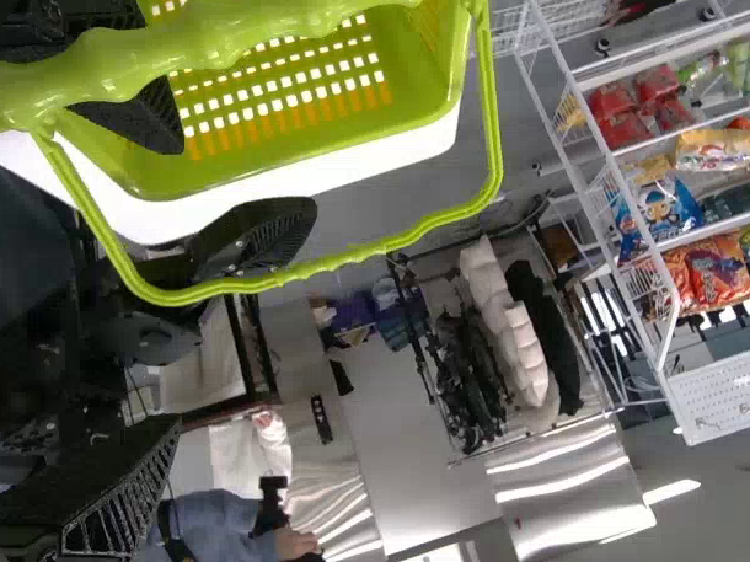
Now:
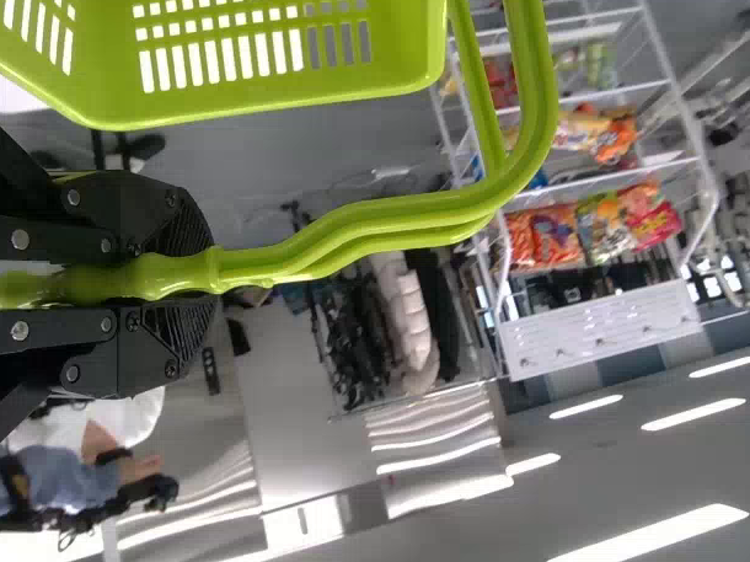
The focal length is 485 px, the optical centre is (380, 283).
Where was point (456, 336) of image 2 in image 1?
[575, 367]
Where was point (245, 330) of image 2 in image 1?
[346, 370]
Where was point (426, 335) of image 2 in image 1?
[542, 369]
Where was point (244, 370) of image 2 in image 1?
[351, 410]
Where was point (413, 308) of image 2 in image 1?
[525, 341]
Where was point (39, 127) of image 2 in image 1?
hidden
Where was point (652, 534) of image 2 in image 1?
out of view
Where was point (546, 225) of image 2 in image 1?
[707, 261]
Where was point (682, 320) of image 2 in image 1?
out of view
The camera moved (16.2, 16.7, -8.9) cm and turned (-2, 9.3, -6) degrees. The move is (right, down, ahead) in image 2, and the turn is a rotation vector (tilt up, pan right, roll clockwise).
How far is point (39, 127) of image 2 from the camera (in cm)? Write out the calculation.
Match in image 1: hidden, so can't triangulate
Depth by eye: about 204.9 cm
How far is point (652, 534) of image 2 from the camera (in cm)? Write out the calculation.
Match in image 1: out of view, so can't triangulate
Depth by eye: about 297.6 cm
